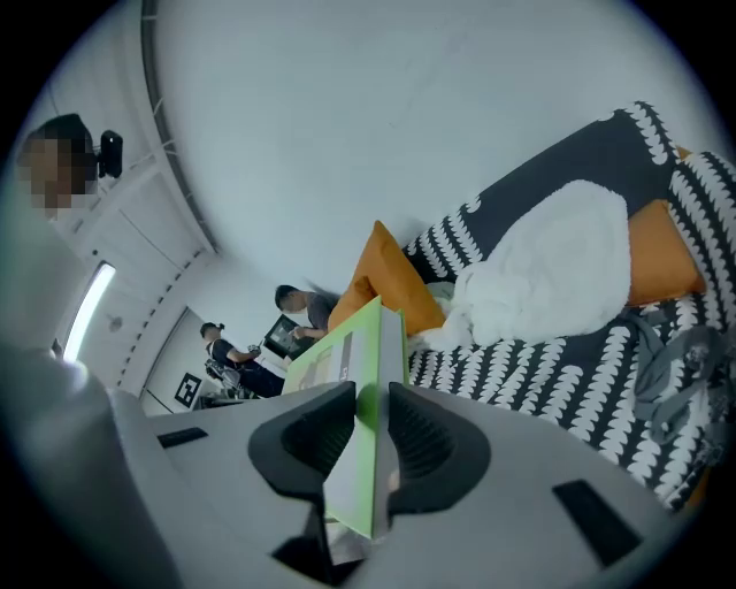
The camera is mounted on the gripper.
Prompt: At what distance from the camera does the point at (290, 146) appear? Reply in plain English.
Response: From the viewpoint of this photo, the point at (290, 146) is 20.9 inches away.

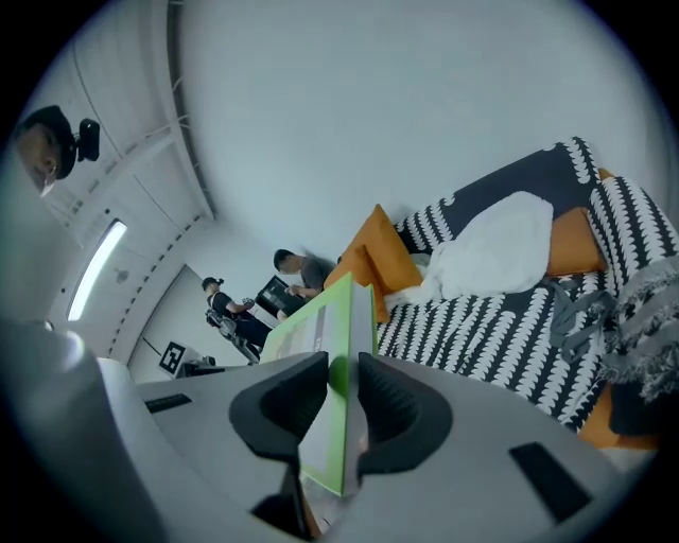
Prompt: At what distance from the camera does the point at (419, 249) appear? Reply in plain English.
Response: From the viewpoint of this photo, the point at (419, 249) is 28.7 inches away.

